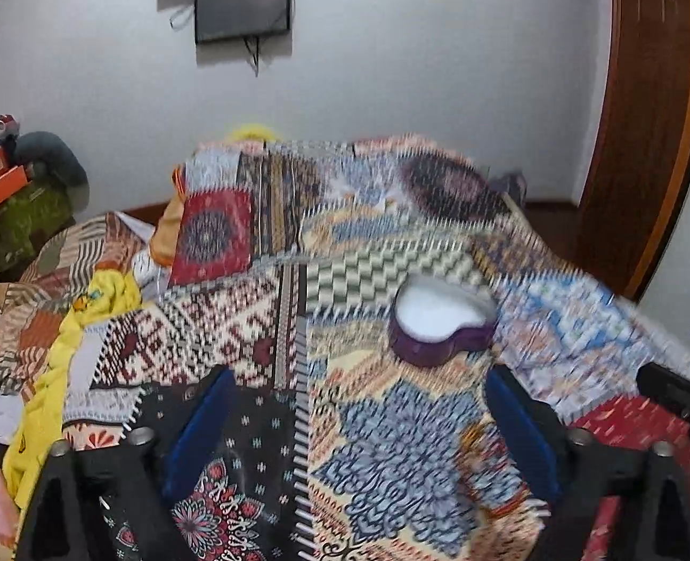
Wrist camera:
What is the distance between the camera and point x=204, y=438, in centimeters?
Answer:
The camera is 8.0cm from point x=204, y=438.
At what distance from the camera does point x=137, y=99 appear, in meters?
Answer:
I'd say 1.078m.
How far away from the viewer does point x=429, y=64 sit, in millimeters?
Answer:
It's 1245mm away.
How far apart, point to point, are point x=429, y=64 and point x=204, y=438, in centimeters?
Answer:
Best guess: 162.1cm.
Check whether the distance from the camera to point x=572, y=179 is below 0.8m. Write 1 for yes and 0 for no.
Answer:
0
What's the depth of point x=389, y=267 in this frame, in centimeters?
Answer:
The camera is 37.3cm from point x=389, y=267.
